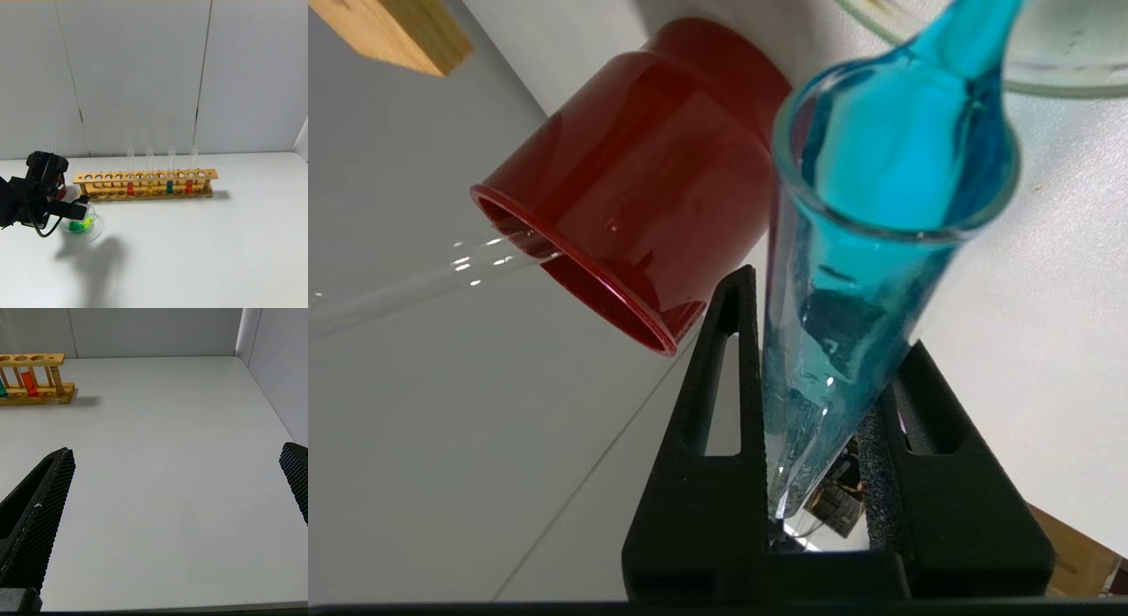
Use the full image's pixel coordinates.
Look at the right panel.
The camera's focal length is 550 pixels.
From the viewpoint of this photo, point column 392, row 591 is 43.4cm away.
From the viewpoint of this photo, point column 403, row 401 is 38.0cm away.
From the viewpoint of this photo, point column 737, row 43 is 17.4cm away.
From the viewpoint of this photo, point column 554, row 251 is 20.1cm away.
